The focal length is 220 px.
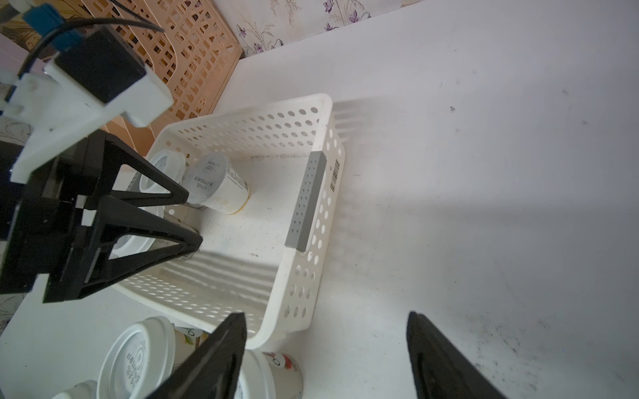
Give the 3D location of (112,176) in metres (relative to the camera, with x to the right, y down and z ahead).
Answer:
(-0.167, -0.016, 0.179)

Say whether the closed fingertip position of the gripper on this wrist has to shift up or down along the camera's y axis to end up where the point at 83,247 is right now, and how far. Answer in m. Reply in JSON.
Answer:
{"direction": "up", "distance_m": 0.022}

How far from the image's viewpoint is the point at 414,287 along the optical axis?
0.20 meters

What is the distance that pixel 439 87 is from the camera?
0.27 m

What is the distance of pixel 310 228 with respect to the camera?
0.610ft

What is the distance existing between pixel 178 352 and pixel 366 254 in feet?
0.62

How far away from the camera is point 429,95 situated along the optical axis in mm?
274

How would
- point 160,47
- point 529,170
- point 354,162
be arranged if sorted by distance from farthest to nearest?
point 160,47, point 354,162, point 529,170

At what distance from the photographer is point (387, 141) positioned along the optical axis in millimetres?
270

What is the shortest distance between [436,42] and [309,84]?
19.6 cm

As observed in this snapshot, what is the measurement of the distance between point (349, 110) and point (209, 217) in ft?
0.84

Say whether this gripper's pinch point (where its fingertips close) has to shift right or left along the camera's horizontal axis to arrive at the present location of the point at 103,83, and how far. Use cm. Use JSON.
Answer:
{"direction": "left", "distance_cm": 11.7}

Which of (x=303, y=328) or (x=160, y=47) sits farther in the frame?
(x=160, y=47)

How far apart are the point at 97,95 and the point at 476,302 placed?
278mm

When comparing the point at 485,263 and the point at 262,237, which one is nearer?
the point at 485,263

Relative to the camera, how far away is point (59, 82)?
0.11 meters

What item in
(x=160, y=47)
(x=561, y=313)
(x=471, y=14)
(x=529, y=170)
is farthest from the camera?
(x=160, y=47)

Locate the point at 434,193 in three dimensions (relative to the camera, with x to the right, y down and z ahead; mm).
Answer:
(112, -4, 222)

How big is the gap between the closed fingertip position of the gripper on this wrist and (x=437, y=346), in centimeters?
4.4

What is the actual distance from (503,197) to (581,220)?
1.95 inches

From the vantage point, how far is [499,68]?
251 millimetres

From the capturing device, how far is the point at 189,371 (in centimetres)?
6.3

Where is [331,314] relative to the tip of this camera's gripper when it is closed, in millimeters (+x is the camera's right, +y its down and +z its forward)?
(9, 53, 119)

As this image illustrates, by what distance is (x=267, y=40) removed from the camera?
0.52 m

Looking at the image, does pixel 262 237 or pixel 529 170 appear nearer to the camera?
pixel 529 170

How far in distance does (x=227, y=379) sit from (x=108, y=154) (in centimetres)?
18.2

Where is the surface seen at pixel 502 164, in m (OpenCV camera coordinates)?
(0.168, -0.029, 0.208)
